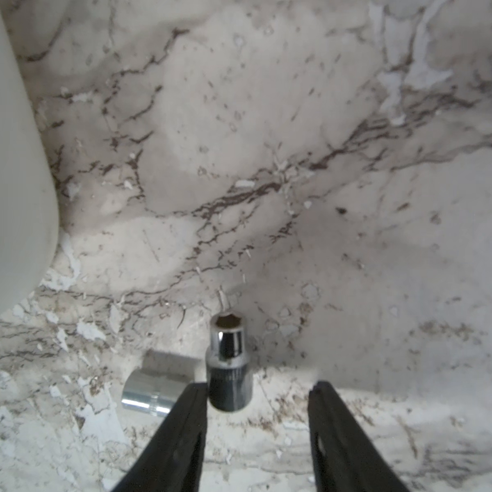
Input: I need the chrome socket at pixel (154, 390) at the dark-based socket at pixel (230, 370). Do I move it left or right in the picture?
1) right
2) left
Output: 1) right
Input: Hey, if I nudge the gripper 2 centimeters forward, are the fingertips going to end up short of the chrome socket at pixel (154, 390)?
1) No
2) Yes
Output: 1) No
